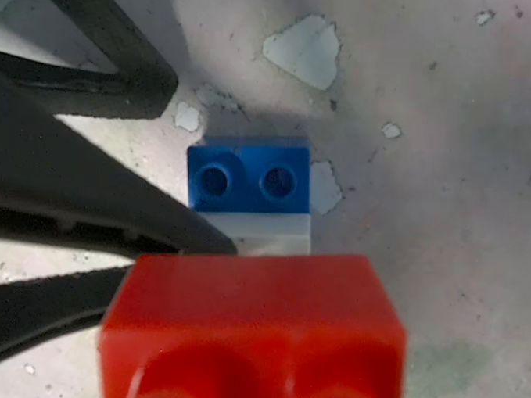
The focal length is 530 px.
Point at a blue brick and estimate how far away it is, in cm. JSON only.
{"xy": [246, 176], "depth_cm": 13.5}
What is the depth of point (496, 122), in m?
0.146
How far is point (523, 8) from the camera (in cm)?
14.0
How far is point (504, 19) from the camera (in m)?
0.141
